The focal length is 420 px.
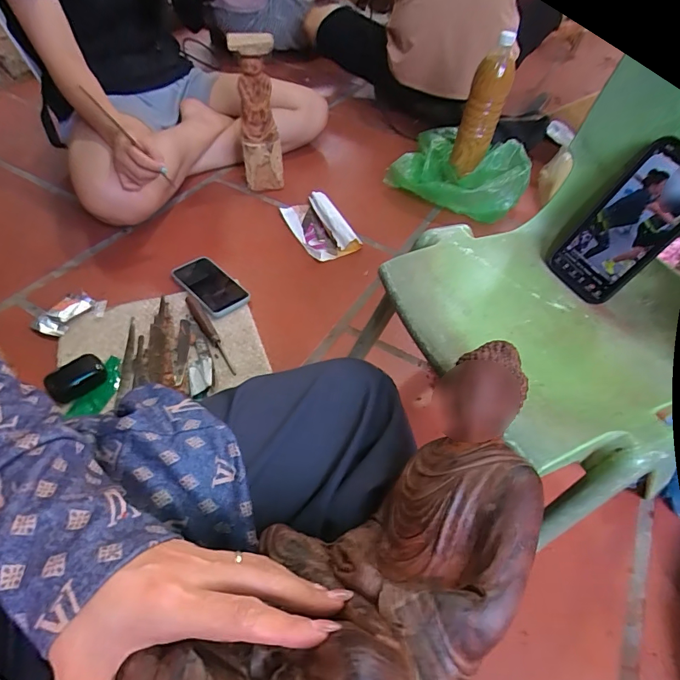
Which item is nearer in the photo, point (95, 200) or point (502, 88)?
point (95, 200)

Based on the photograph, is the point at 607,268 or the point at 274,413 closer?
the point at 274,413

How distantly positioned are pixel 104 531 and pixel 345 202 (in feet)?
3.080

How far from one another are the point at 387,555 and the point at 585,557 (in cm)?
36.7

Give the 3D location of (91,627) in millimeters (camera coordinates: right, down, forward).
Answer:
(-117, 135, 198)

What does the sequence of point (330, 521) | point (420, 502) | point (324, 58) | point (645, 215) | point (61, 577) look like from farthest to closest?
point (324, 58) > point (645, 215) > point (330, 521) > point (420, 502) > point (61, 577)

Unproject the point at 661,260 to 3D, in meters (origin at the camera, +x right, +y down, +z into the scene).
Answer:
(0.324, -0.080, 0.425)

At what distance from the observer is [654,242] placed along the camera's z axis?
418 mm

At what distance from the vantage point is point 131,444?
1.049 feet

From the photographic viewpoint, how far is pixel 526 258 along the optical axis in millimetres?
500

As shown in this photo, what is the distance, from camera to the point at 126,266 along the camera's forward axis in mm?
797

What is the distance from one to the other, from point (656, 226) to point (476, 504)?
34.2cm

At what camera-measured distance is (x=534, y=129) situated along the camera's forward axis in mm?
1104

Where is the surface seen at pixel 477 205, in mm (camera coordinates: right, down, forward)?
(295, -288, 903)

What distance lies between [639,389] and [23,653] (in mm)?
496

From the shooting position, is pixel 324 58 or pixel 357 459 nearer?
pixel 357 459

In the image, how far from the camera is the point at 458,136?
36.71 inches

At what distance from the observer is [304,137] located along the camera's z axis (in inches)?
41.86

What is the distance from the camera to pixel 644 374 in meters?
0.396

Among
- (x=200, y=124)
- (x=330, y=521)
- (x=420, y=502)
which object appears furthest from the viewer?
(x=200, y=124)

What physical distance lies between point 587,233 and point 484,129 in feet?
1.882

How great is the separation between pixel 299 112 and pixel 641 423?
966 millimetres

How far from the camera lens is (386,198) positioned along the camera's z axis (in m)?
1.002
